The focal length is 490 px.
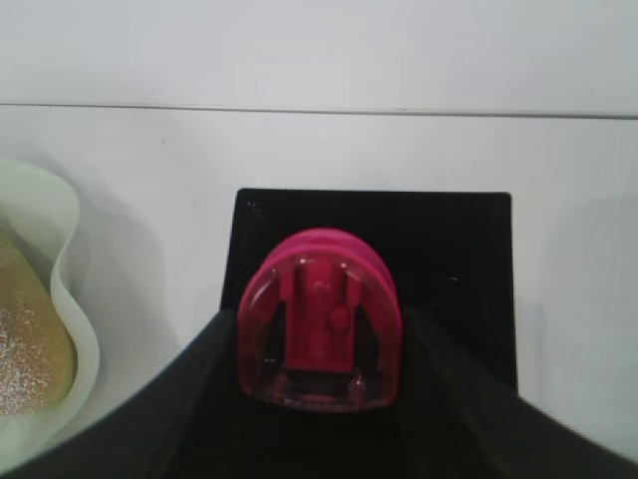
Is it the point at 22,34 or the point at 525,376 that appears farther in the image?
the point at 22,34

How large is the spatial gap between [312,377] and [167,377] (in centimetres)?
3.2

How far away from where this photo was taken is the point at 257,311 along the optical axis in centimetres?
10.7

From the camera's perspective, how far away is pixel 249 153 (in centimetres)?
26.1

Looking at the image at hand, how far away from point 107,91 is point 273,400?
24.4 cm

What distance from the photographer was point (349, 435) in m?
0.115

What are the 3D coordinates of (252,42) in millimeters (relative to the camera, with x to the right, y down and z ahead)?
(-39, -102, 283)

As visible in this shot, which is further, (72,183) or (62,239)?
(72,183)

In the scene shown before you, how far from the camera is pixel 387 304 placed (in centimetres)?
10.6

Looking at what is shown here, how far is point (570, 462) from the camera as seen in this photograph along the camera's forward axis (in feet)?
0.201

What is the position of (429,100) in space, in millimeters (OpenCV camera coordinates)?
(56, -62, 255)

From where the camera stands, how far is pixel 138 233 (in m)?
0.257

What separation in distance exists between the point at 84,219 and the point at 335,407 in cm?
21.0

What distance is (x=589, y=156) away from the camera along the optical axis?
0.233 m

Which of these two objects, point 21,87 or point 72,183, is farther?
point 21,87

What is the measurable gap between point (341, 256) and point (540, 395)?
14.8 centimetres

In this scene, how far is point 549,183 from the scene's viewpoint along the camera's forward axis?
23.2cm

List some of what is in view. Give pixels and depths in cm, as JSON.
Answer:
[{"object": "pink sharpener", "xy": [319, 319], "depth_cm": 10.7}]
